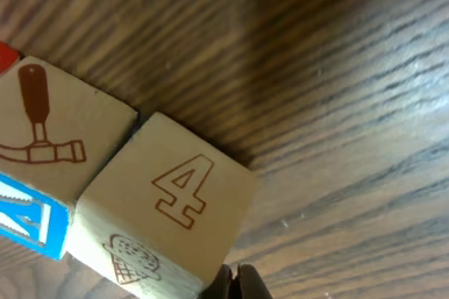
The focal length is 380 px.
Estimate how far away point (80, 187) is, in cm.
8.2
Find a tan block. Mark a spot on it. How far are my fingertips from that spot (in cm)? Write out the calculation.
Where the fingertips would meet: at (230, 284), depth ≈ 9.5 cm
Tan block: at (166, 199), depth ≈ 8.4 cm
Ahead = object depth - fingertip depth = 8.4 - 9.5 = -1.1 cm
Right of the fingertips ≈ -1.4 cm
Down from the fingertips ≈ -2.3 cm
Distance = √(ahead² + right² + down²) = √((-1.1)² + (-1.4)² + (-2.3)²) = 2.9 cm
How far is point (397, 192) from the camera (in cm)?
9.2
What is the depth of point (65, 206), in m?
0.08
